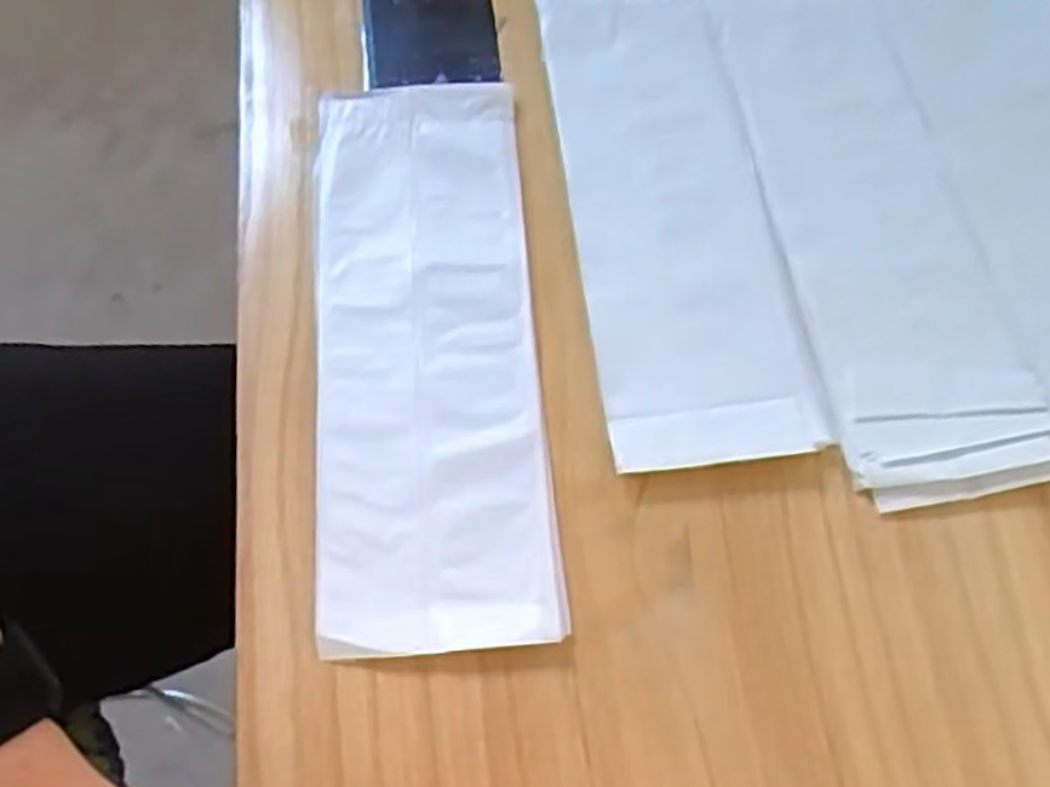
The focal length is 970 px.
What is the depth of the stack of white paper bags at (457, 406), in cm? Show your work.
Endpoints: (399, 88), (446, 655)
Physical size ≈ 22.5 cm
Apparent size = √((446 − 399)² + (655 − 88)²) = 569 px
Depth = focal length × physical size / apparent size = 970 × 22.5 / 569 = 38.4 cm
